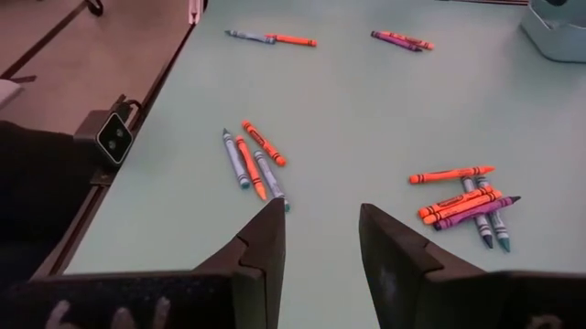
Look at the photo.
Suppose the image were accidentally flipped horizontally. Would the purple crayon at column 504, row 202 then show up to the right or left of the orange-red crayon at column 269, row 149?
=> left
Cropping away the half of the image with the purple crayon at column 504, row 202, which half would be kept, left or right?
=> left
